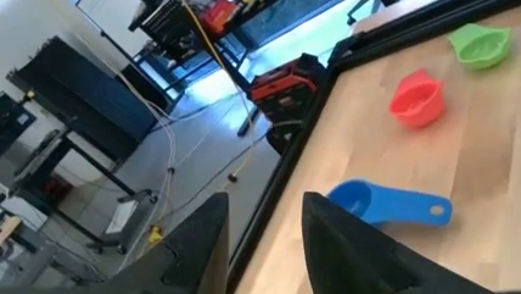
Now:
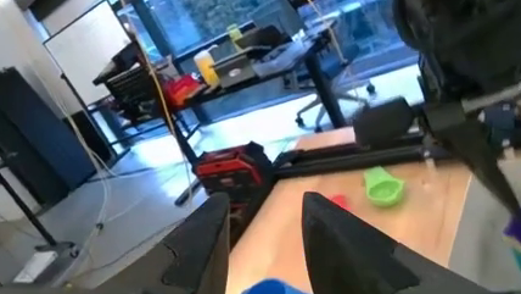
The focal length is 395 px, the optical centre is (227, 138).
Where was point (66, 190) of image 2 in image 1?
[134, 143]
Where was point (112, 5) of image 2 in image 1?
out of view
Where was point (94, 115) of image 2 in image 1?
[141, 65]
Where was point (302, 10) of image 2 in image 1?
out of view
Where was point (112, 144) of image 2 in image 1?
[166, 90]
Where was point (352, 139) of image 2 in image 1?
[426, 2]
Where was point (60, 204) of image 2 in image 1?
[131, 157]
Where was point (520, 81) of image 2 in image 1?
out of view
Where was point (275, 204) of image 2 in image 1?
[340, 101]
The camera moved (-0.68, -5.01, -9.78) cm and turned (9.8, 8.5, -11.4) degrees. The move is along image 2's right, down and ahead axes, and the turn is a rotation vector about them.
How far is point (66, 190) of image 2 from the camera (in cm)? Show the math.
Same point in image 1: (134, 143)
Lens distortion: small
Corrected for the turn = (134, 143) rotated by (-9.8, -8.5, 11.4) degrees = (62, 187)
Disparity in x = 62 − 66 = -4 px, too small to triangulate
Depth by eye ≈ 460.5 cm
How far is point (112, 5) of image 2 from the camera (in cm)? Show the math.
Same point in image 1: out of view, so can't triangulate
Depth by eye ≈ 385.3 cm
